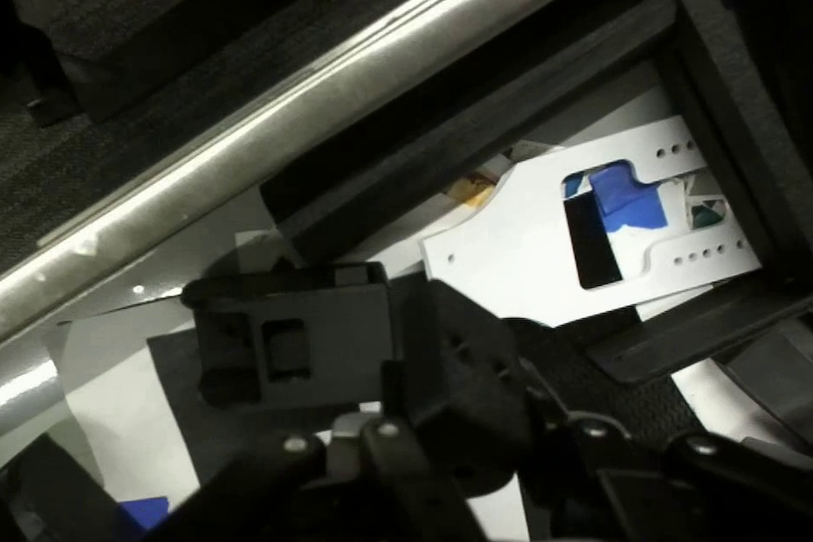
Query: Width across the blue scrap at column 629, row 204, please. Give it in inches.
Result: 1.0
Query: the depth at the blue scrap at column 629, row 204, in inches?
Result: 10.2
